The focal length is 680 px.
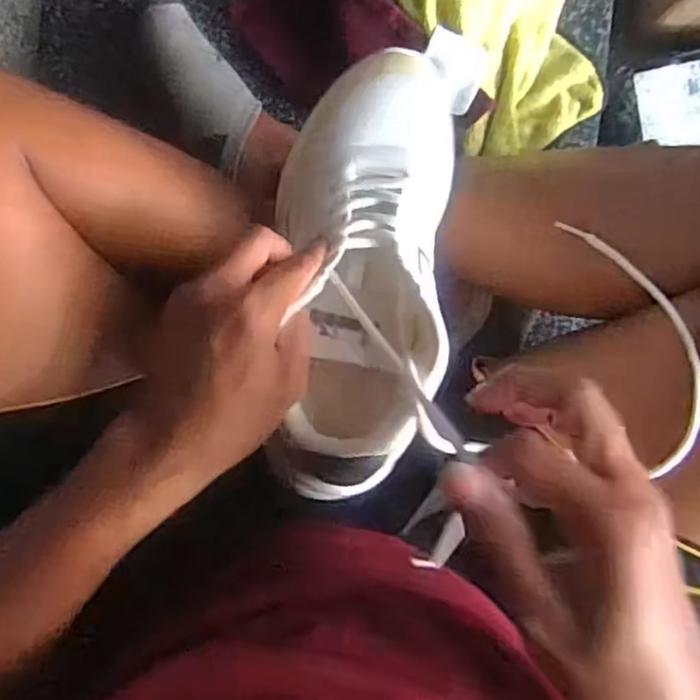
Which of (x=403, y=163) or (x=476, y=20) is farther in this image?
(x=476, y=20)

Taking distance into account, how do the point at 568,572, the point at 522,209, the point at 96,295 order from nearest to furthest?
the point at 568,572 → the point at 96,295 → the point at 522,209

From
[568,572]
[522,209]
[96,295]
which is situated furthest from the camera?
[522,209]

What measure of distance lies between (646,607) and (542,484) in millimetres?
57

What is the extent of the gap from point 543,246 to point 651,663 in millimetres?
281

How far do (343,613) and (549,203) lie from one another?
303 mm

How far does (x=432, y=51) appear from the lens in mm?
506

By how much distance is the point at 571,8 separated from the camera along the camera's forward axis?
57.6 cm

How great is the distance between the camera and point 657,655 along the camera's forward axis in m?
0.299

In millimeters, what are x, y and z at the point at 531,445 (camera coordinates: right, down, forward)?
(71, 34, 301)

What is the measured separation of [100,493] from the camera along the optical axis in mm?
362

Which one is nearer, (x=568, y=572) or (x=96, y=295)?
(x=568, y=572)

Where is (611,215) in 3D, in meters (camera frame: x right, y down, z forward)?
(0.173, -0.096, 0.472)

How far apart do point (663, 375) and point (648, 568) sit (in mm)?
194

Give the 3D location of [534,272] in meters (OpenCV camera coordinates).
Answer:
(0.130, -0.062, 0.508)

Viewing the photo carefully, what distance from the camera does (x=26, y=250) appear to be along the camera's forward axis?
36.4cm

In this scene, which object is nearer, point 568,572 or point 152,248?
point 568,572

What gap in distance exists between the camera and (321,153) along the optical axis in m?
0.419

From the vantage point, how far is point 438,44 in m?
0.509

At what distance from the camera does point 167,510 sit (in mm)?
361

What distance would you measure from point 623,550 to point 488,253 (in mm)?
268

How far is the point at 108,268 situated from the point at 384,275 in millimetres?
168

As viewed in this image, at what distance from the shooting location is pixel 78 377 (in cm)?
39.6
